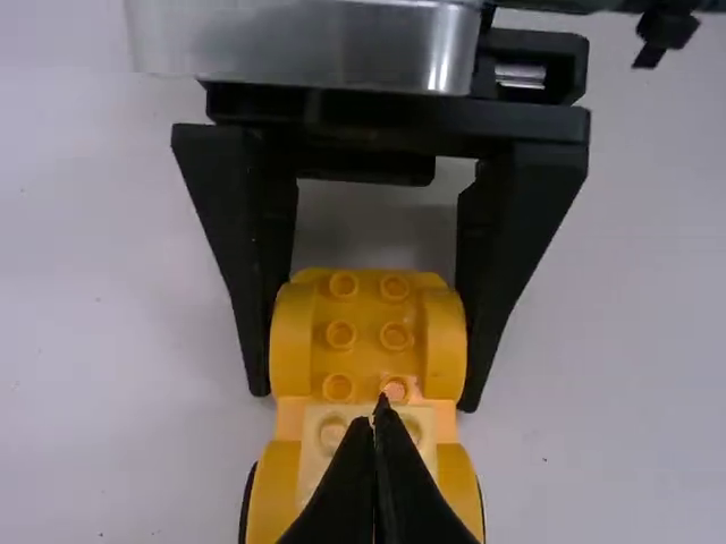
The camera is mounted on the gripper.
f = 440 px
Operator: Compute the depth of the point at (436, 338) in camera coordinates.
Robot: 12.5 centimetres
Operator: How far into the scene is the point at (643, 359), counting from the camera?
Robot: 15.8 centimetres
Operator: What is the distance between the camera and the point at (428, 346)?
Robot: 12.4 centimetres
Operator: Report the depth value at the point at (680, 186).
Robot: 19.6 centimetres
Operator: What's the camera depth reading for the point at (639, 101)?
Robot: 22.0 centimetres
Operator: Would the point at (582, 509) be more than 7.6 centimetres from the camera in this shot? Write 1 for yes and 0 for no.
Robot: 1
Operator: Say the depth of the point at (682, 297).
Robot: 17.0 centimetres
